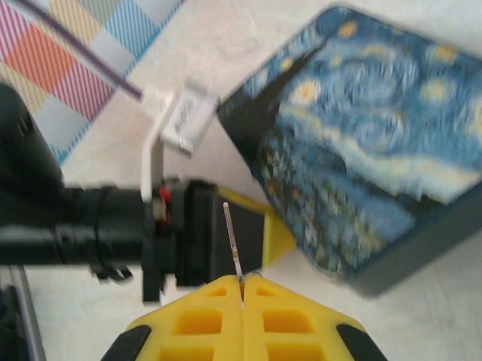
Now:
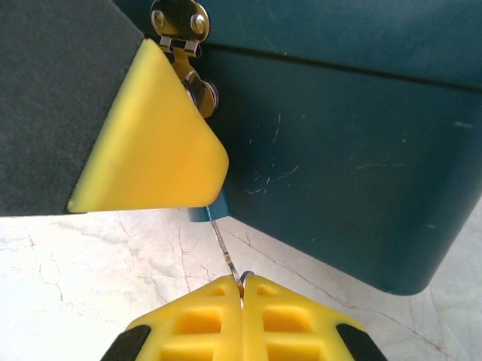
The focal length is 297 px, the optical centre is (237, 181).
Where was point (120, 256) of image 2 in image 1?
hidden
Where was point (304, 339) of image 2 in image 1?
moved
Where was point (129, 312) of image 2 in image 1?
hidden
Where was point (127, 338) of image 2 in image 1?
on the gripper
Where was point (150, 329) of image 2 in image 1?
on the gripper
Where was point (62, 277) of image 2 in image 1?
hidden
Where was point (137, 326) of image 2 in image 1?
on the gripper
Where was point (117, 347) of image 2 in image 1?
on the gripper
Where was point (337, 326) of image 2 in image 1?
on the gripper
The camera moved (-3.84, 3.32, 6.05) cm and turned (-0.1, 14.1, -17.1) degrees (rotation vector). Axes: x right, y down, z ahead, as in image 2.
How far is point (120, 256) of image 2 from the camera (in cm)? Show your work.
Same point in image 1: hidden, so can't triangulate
Estimated depth ≈ 17.9 cm
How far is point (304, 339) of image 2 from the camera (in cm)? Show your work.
Same point in image 1: it moved, so can't triangulate
Estimated depth ≈ 5.9 cm
